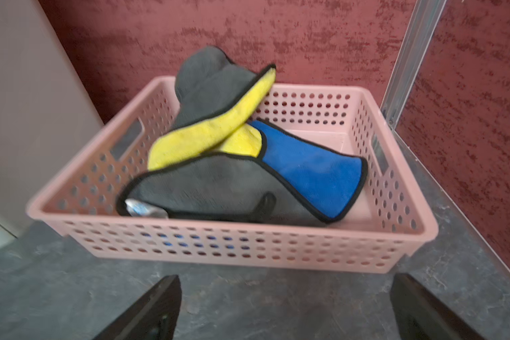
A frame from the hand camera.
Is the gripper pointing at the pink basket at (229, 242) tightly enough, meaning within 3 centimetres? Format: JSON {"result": false}
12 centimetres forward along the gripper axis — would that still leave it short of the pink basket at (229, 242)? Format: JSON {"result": false}
